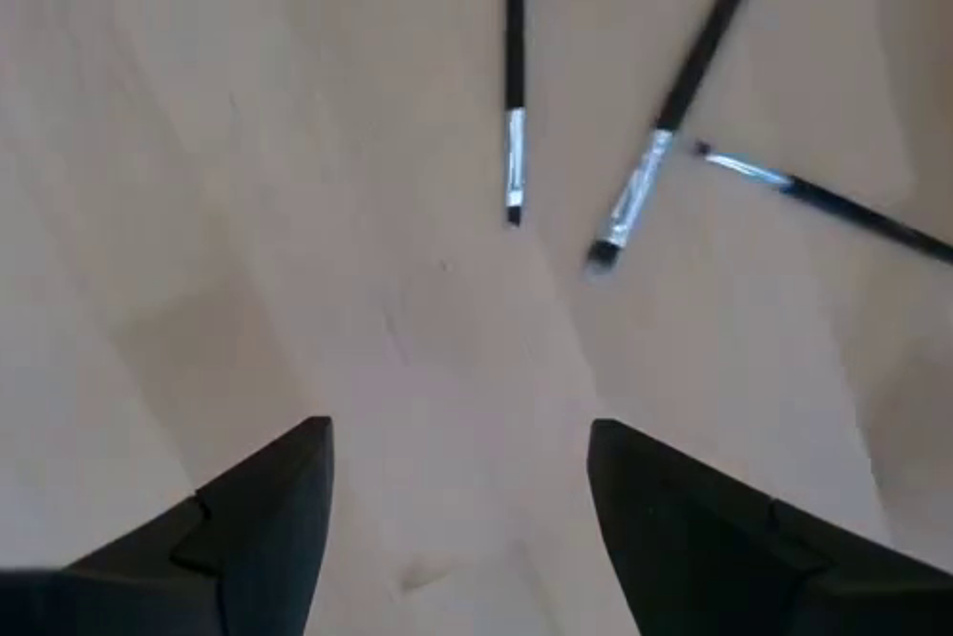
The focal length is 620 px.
sideways alignment to the silver ferrule at (x=631, y=203) = 2.6 inches to the right.
forward distance from the fingertips along the tool axis to the silver ferrule at (x=631, y=203) = 4.7 inches.
